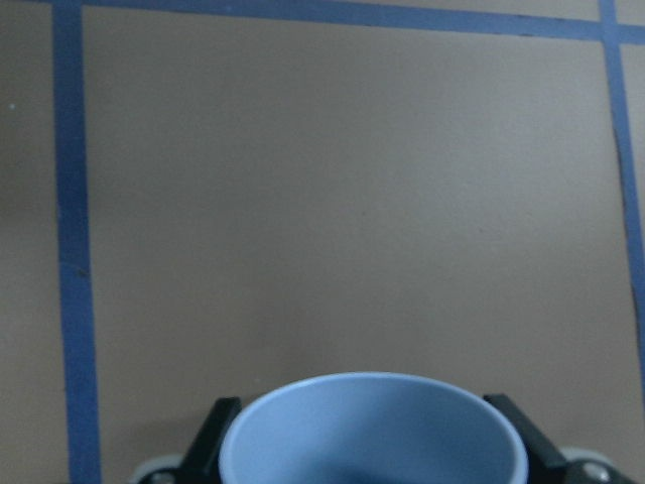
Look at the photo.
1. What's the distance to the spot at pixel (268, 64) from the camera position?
19.0 centimeters
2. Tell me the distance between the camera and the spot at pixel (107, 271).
17.0 centimeters
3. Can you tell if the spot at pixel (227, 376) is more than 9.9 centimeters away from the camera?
yep
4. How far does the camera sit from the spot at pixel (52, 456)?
16.1 centimeters
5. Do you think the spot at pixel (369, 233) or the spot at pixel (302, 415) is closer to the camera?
the spot at pixel (302, 415)
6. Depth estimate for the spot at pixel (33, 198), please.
16.6 centimeters
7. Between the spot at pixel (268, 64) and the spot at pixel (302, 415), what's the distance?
13.7 centimeters
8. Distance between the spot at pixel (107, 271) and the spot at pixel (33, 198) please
3.6 centimeters
